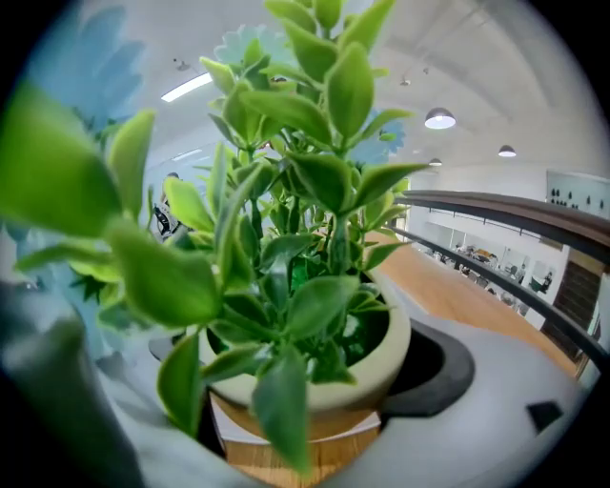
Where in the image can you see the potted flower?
(318,381)

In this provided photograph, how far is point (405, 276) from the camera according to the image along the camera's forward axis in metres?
0.342

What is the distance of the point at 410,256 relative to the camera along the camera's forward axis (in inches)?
17.69

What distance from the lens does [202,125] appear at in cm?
231.6

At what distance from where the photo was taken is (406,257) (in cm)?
44.5

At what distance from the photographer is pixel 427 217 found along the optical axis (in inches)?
241.56
